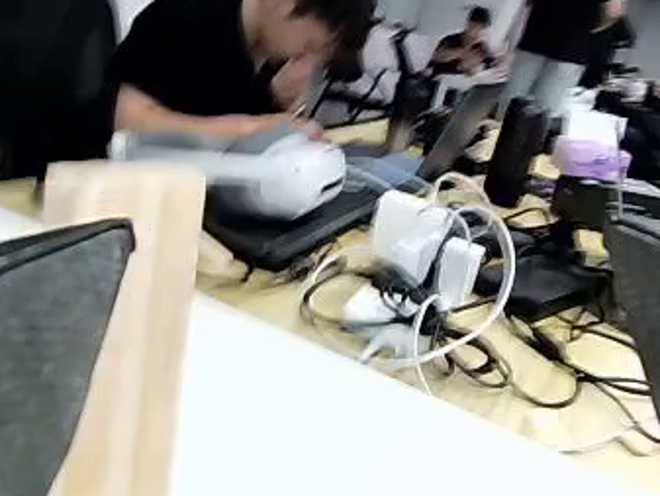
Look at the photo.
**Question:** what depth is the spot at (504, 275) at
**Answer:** approximately 70.8 centimeters

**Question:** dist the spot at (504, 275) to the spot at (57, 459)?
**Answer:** approximately 67.2 centimeters

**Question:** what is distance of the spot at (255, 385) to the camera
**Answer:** approximately 47.1 centimeters

